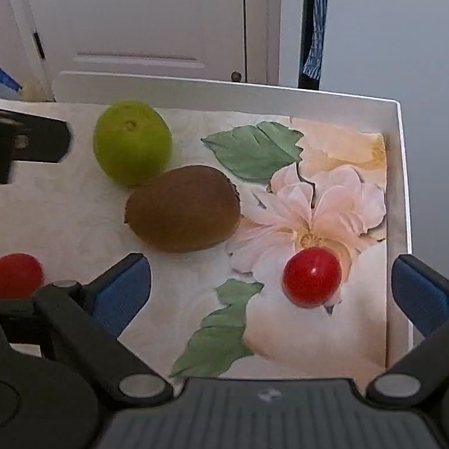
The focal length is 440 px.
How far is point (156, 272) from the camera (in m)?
0.238
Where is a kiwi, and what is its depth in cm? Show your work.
Location: (189, 207)
Opposite edges: (128, 224), (238, 196)
Apparent span = sqrt((238 - 128)**2 + (224 - 196)**2) = 114 px
Real span ~ 6.6 cm
Distance = focal length * real span / apparent span = 440 * 6.6 / 114 = 25.5 cm
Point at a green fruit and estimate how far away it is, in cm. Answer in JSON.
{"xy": [131, 134], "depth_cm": 25.9}
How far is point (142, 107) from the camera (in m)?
0.269
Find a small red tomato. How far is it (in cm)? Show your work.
Location: (312, 276)
Opposite edges: (312, 247), (312, 307)
Apparent span = 307 - 247 = 60 px
Real span ~ 3.1 cm
Distance = focal length * real span / apparent span = 440 * 3.1 / 60 = 22.7 cm
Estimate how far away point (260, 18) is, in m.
1.206
